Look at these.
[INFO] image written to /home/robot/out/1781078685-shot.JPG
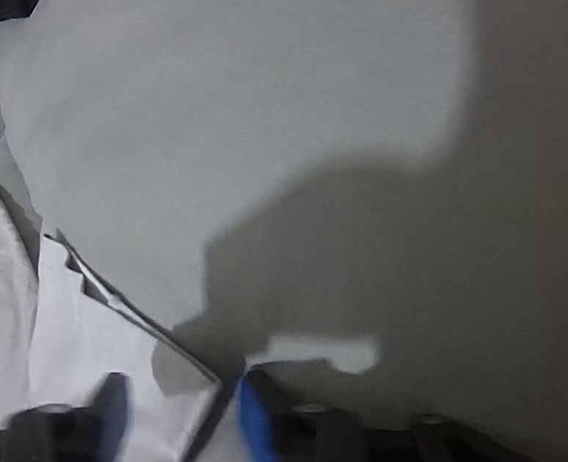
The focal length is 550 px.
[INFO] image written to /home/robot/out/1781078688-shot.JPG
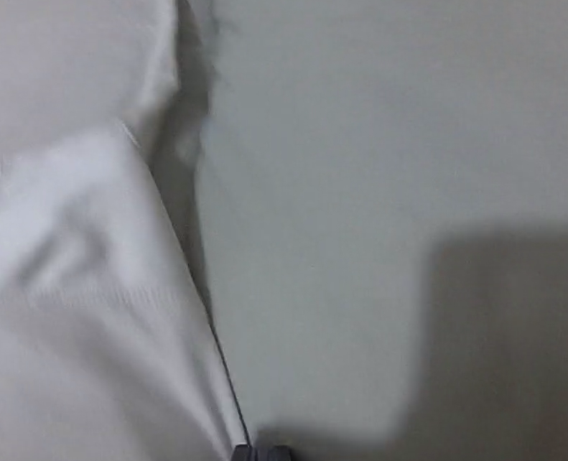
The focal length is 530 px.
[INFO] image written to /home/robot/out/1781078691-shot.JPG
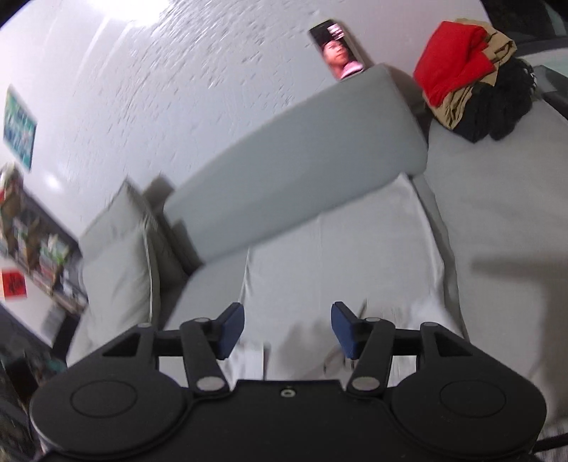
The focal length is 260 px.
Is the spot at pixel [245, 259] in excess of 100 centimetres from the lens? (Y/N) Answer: N
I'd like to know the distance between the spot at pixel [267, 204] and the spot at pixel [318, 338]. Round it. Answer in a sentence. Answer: The real-world distance between the spot at pixel [267, 204] and the spot at pixel [318, 338] is approximately 42 centimetres.
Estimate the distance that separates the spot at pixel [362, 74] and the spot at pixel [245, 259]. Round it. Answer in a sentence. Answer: The actual distance between the spot at pixel [362, 74] and the spot at pixel [245, 259] is close to 56 centimetres.
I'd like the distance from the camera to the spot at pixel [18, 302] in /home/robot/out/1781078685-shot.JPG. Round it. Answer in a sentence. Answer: The z-distance from the camera to the spot at pixel [18, 302] in /home/robot/out/1781078685-shot.JPG is 33 centimetres.
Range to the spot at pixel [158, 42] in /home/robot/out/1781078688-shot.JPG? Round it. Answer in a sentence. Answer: The distance from the camera to the spot at pixel [158, 42] in /home/robot/out/1781078688-shot.JPG is 31 centimetres.
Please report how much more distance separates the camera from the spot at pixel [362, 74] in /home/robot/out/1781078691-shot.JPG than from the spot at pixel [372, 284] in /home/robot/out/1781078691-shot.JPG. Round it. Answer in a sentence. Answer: The additional distance from the camera to the spot at pixel [362, 74] in /home/robot/out/1781078691-shot.JPG, beyond the spot at pixel [372, 284] in /home/robot/out/1781078691-shot.JPG, is 8 centimetres.
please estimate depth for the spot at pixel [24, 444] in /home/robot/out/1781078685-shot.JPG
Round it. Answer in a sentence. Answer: Along the camera's viewing axis, the spot at pixel [24, 444] in /home/robot/out/1781078685-shot.JPG is 7 centimetres out.
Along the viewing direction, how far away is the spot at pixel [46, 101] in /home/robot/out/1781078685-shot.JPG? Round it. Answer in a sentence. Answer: The photo places the spot at pixel [46, 101] in /home/robot/out/1781078685-shot.JPG at a depth of 32 centimetres.
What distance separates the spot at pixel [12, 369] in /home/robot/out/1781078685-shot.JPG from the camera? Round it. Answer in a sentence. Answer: The camera sees the spot at pixel [12, 369] in /home/robot/out/1781078685-shot.JPG at a depth of 30 centimetres.
